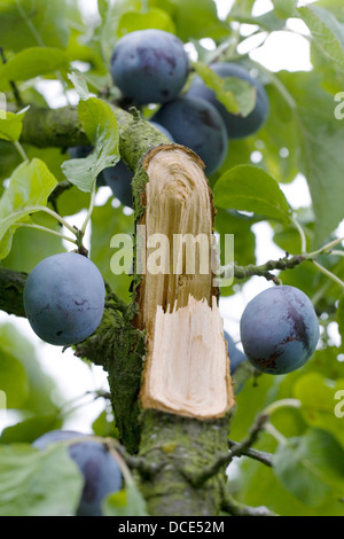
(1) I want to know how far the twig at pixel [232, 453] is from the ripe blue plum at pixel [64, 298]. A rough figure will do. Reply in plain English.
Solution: Somewhere around 5 in.
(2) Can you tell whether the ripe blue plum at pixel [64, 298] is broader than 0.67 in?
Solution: yes
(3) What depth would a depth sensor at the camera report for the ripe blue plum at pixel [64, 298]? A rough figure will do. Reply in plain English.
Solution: Roughly 21 in from the viewpoint.
